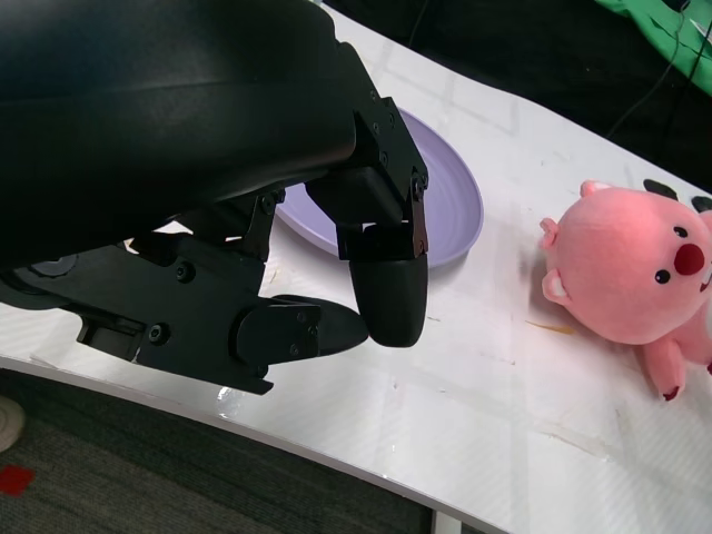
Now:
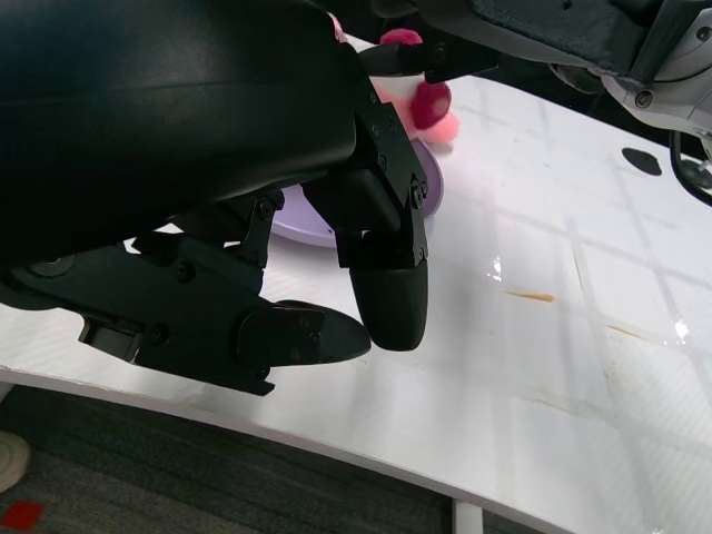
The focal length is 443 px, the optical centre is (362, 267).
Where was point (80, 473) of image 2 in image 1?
[72, 443]
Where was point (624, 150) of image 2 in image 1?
[645, 181]
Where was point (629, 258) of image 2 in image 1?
hidden
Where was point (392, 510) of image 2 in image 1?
[374, 505]
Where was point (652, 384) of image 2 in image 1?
[660, 425]
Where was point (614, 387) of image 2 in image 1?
[624, 426]
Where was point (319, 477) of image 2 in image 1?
[307, 467]
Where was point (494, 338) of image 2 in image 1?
[515, 369]
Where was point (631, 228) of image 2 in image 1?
hidden
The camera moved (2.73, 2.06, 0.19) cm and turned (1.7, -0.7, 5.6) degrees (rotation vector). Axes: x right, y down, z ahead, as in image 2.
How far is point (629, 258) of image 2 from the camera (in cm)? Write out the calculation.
Match in image 1: hidden, so can't triangulate
Depth by eye ≈ 43.2 cm
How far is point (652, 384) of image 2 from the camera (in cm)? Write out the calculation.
Match in image 1: (660, 425)
Lens distortion: small
Without the rotation = (660, 425) rotated by (-1.7, 0.7, -5.6) degrees = (686, 411)
Disparity in x = 686 − 652 = 34 px
Pixels from centre = 686 − 362 = 324 px
Depth = (focal length × move right − pixels from centre × move ahead) / disparity = (443 × 2.73 − 324 × 0.19) / 34 = (1209.39 − 61.56) / 34 = 1147.83 / 34 = 33.8 cm
